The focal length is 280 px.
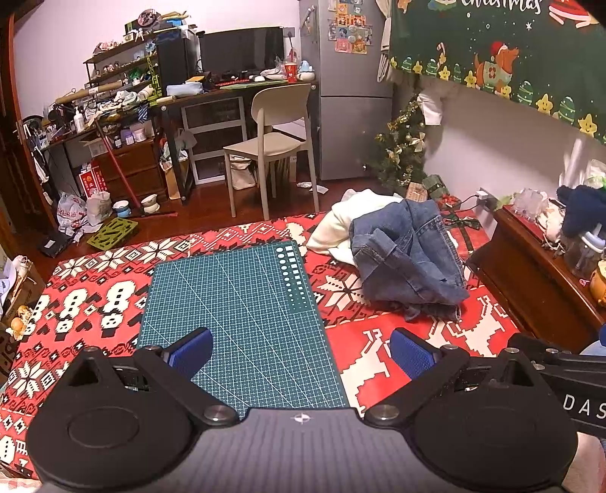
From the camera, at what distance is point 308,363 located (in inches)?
14.40

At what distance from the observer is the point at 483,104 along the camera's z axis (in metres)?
0.942

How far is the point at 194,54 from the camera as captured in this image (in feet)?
4.815

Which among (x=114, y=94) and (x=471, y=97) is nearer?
(x=471, y=97)

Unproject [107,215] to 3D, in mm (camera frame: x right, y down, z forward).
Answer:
(-1464, -371, 1727)

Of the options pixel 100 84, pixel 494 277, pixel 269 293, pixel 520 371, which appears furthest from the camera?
pixel 100 84

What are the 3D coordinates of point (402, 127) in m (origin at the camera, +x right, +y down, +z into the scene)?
(0.592, -0.810, 1.456)

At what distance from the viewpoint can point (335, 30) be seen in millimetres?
1228

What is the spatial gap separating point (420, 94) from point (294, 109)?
2.358ft

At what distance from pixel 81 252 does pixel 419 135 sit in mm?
2267

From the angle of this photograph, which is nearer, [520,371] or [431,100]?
[520,371]

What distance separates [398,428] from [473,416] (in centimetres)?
1.9

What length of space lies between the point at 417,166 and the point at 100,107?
2198 mm

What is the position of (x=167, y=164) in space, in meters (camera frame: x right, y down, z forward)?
(-0.922, -0.690, 1.693)

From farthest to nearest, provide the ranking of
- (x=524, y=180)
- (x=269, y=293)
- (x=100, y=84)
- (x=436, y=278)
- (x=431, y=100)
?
1. (x=100, y=84)
2. (x=431, y=100)
3. (x=524, y=180)
4. (x=269, y=293)
5. (x=436, y=278)

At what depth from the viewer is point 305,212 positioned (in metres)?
1.644

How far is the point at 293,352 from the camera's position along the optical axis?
380 millimetres

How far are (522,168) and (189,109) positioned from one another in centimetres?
204.9

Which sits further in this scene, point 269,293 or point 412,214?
point 269,293

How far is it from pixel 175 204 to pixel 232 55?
3.890 ft

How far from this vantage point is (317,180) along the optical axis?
1.918 metres

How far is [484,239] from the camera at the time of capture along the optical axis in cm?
98.0

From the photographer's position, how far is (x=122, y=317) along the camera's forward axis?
428mm
